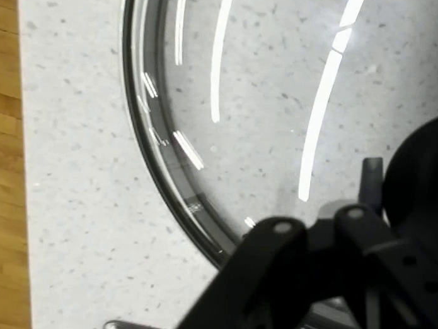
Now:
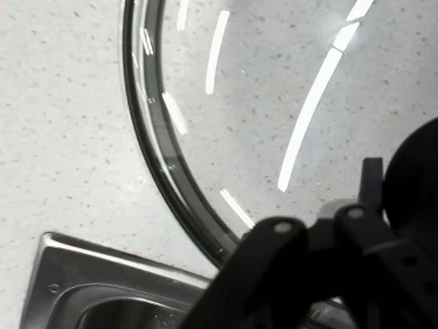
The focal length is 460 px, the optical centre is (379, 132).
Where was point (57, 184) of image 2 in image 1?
[114, 264]
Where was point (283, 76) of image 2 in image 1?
[374, 93]
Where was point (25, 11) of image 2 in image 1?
[54, 57]
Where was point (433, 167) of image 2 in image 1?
moved
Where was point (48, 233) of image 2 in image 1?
[111, 323]
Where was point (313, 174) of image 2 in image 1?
hidden
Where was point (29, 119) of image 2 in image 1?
[75, 188]
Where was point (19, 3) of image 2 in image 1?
[46, 48]
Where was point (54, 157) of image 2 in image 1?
[107, 231]
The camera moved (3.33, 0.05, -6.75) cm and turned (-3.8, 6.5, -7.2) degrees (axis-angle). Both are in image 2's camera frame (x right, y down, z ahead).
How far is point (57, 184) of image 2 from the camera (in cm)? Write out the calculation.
In image 1: (114, 264)
Lens distortion: small
Without the rotation = (114, 264) rotated by (3.8, -6.5, 7.2) degrees = (30, 201)
Disparity in x = 30 − 57 = -27 px
Pixels from centre = 30 − 379 = -349 px
Depth = (focal length × move right − pixels from centre × move ahead) ÷ disparity = (460 × 3.33 − (-349) × (-6.75)) ÷ (-27) = (1531.8 − 2355.75) ÷ (-27) = -823.95 ÷ (-27) = 30.5 cm
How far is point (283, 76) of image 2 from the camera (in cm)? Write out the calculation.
In image 1: (374, 93)
Lens distortion: small
Without the rotation = (374, 93) rotated by (3.8, -6.5, 7.2) degrees = (328, 58)
Disparity in x = 328 − 283 = 45 px
Pixels from centre = 328 − 379 = -51 px
Depth = (focal length × move right − pixels from centre × move ahead) ÷ disparity = (460 × 3.33 − (-51) × (-6.75)) ÷ 45 = (1531.8 − 344.25) ÷ 45 = 1187.55 ÷ 45 = 26.4 cm
